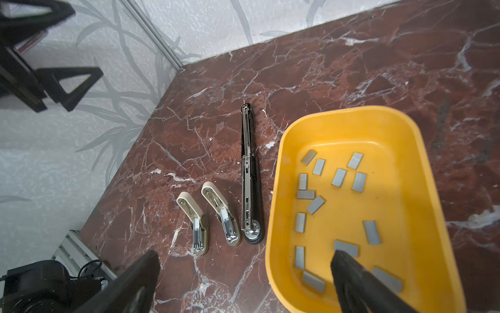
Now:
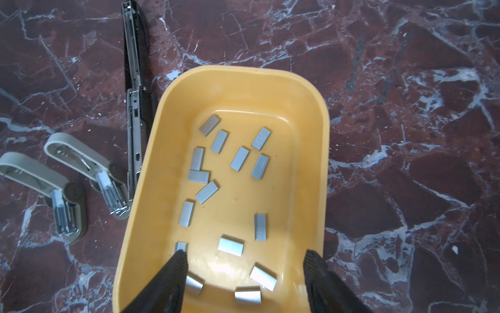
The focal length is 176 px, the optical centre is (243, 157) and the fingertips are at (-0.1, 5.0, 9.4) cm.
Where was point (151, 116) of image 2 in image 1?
[255, 171]
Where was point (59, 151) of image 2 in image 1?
[207, 192]
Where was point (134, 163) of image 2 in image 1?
[244, 203]
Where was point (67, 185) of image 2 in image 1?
[202, 215]
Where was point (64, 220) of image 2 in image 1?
[197, 239]
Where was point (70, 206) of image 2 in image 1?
[201, 230]
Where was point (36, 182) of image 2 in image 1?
[189, 212]
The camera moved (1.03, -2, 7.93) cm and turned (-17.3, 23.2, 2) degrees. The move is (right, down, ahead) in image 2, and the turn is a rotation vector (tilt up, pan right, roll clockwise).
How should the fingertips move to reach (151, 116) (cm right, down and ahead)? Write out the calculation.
Match in image 1: (255, 171)
Lens distortion: small
With the camera's turn undone = (255, 171) rotated by (17.3, -23.2, -2) degrees = (180, 117)
Parallax in x = 180 − 151 = 29 px
Pixels from centre = 180 − 243 = -63 px
Depth = (focal length × move right − pixels from centre × move ahead) ÷ parallax = (176 × 1.03 − (-63) × 7.93) ÷ 29 = (181.28 − (-499.59)) ÷ 29 = 680.87 ÷ 29 = 23.5 cm
Right of the camera ≈ -12.3 cm
Down from the camera ≈ -5.2 cm
From the fingertips = (right, down, depth) − fingertips = (-12.3, -5.2, 23.5) − (-0.1, 5.0, 9.4) = (-12.2, -10.2, 14.1) cm
Between the fingers? no
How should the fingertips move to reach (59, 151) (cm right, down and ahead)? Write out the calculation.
Match in image 1: (207, 192)
Lens distortion: small
With the camera's turn undone = (207, 192) rotated by (17.3, -23.2, -2) degrees = (122, 142)
Parallax in x = 122 − 59 = 63 px
Pixels from centre = 122 − 243 = -121 px
Depth = (focal length × move right − pixels from centre × move ahead) ÷ parallax = (176 × 1.03 − (-121) × 7.93) ÷ 63 = (181.28 − (-959.53)) ÷ 63 = 1140.81 ÷ 63 = 18.1 cm
Right of the camera = (x − centre x) × depth ÷ focal length = (59 − 243) × 18.1 ÷ 176 = -18.9 cm
Down from the camera = (y − centre y) × depth ÷ focal length = (151 − 157) × 18.1 ÷ 176 = -0.6 cm
From the fingertips = (right, down, depth) − fingertips = (-18.9, -0.6, 18.1) − (-0.1, 5.0, 9.4) = (-18.8, -5.6, 8.7) cm
Between the fingers? no
